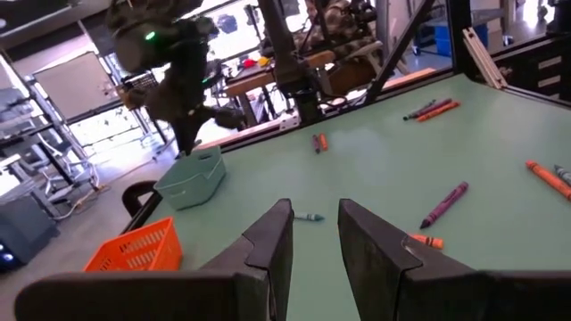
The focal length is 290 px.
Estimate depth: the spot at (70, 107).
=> 363.1 centimeters
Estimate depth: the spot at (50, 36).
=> 351.2 centimeters
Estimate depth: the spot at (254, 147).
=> 72.0 centimeters
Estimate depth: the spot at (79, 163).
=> 373.2 centimeters
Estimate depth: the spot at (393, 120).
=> 59.5 centimeters
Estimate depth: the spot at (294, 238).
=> 37.8 centimeters
